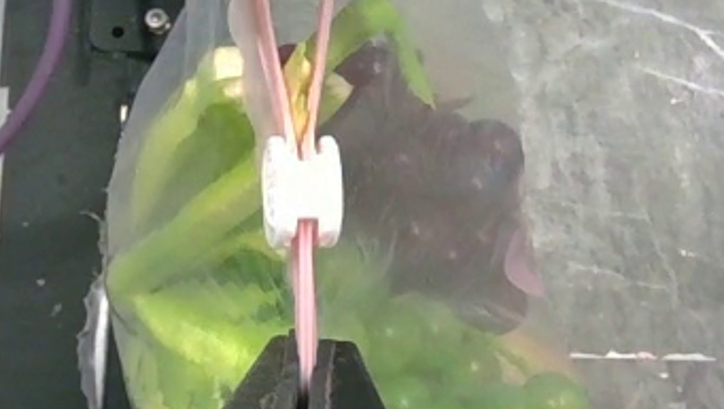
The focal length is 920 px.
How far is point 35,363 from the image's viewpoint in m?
0.417

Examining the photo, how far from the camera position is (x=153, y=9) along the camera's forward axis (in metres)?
0.454

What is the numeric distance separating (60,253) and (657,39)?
1.008 ft

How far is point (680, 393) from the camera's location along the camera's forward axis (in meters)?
0.419

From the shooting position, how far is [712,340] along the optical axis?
0.425 metres

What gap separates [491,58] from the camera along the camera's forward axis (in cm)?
44.9

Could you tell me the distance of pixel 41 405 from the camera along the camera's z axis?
41.3 centimetres

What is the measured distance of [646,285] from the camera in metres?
0.431

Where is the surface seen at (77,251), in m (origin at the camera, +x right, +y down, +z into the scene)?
(-0.134, 0.022, 0.430)

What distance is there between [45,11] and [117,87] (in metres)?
0.054

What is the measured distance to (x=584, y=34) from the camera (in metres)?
0.461

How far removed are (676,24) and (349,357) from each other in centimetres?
38.2

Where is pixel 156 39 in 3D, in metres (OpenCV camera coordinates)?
(-0.100, -0.080, 0.450)

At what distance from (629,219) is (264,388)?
1.154 ft
